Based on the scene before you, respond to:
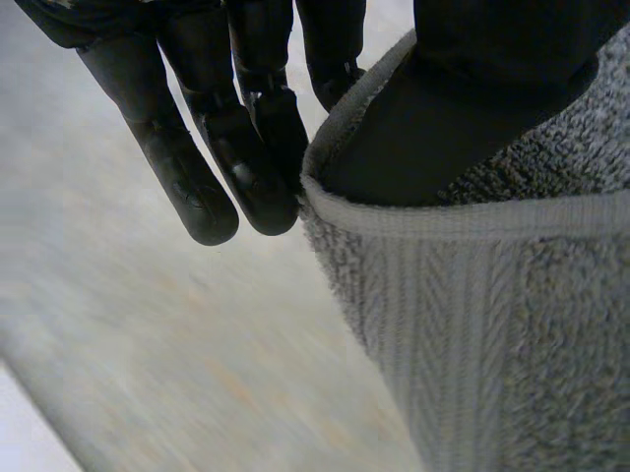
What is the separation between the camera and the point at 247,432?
535 mm

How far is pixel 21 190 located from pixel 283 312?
2.035 ft

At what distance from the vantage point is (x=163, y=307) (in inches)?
24.80

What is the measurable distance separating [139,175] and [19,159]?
0.30 meters

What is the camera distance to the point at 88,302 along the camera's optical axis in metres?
0.66

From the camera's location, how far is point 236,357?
1.893 ft

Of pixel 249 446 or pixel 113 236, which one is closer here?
pixel 249 446

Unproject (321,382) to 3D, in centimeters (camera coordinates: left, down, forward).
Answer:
(-0.8, 20.0, 53.8)

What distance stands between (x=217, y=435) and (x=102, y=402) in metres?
0.20

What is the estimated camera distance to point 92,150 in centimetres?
78.6

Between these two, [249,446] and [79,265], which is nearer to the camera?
[249,446]

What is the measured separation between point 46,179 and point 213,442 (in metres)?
0.62

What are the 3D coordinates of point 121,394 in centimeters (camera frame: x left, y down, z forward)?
(30.0, 24.0, 59.1)

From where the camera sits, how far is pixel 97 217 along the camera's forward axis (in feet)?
2.37

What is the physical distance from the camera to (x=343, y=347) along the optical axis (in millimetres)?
552

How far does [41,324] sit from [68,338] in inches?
2.55

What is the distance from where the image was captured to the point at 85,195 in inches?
29.45

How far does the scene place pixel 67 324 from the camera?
65.2 cm

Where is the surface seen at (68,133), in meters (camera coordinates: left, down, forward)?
(0.526, -0.226, 0.814)

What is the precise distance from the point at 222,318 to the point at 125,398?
0.19 meters

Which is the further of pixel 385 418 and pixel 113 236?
pixel 113 236
